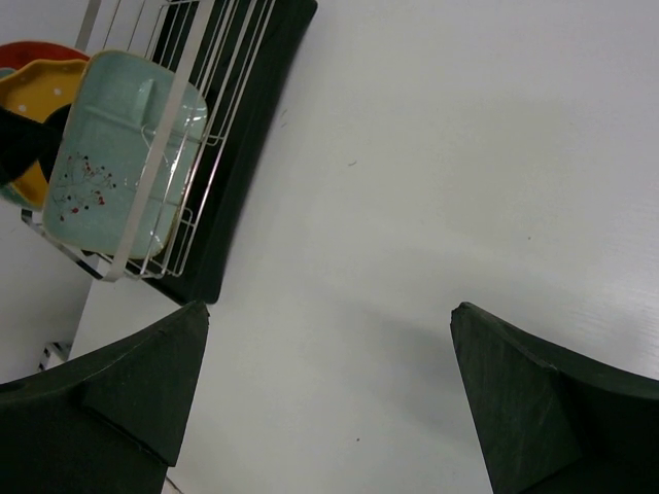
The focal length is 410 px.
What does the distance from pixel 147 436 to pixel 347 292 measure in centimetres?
30.4

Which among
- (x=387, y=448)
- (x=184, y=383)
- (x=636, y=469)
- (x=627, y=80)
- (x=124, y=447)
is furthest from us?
(x=387, y=448)

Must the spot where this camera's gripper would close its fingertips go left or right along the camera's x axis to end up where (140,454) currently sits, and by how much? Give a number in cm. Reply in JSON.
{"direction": "left", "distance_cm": 4.4}

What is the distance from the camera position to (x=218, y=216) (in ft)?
1.545

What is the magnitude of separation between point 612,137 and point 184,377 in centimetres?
32.4

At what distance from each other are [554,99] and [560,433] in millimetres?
317

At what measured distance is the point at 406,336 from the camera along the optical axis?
35.5 cm

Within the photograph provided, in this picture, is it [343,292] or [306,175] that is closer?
[343,292]

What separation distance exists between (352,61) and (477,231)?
250 mm

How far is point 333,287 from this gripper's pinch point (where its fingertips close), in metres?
0.261

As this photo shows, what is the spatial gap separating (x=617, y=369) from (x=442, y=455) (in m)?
0.270

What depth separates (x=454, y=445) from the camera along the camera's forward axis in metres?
0.314

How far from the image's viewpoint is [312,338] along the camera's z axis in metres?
0.412

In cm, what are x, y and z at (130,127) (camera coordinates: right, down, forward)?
(-22.7, -13.7, 44.1)

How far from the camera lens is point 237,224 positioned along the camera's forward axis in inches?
20.14

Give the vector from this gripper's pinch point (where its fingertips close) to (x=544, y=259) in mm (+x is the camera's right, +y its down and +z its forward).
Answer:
(159, -16, 154)

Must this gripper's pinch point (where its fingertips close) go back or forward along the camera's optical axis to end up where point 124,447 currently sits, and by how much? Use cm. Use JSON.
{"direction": "back", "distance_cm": 6.0}

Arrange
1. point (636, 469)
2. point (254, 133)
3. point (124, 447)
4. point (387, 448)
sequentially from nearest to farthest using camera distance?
point (636, 469), point (124, 447), point (387, 448), point (254, 133)

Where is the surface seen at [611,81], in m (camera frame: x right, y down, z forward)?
(0.205, -0.127, 0.300)

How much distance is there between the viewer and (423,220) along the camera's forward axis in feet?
1.201

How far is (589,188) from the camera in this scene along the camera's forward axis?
0.295 metres

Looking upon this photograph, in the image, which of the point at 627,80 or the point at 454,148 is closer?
the point at 627,80

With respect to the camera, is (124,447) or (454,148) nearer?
(124,447)

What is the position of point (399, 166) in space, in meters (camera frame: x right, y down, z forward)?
(0.060, -0.083, 0.392)

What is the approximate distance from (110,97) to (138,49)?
0.900 ft

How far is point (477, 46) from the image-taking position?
368 mm

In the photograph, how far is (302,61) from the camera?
50.0 centimetres
